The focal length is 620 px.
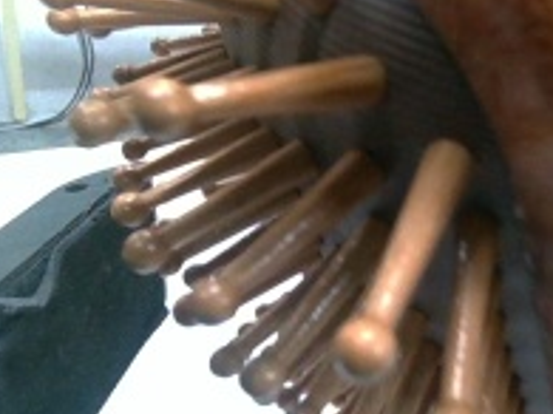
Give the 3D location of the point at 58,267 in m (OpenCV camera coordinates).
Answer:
(-0.023, 0.006, 0.073)

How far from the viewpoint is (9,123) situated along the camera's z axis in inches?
58.57

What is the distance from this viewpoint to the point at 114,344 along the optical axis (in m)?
0.084

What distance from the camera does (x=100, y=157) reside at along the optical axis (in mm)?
371

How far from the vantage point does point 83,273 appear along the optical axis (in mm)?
77

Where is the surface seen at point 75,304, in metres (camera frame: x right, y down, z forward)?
(-0.022, 0.011, 0.076)

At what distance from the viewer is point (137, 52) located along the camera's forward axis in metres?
1.636

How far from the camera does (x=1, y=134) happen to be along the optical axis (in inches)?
57.78

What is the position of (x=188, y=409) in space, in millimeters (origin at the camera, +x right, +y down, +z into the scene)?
(-30, 73, 237)

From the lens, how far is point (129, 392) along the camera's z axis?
24.2 cm

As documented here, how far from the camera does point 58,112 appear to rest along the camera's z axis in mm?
1526

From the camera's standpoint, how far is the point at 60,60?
1.577 m
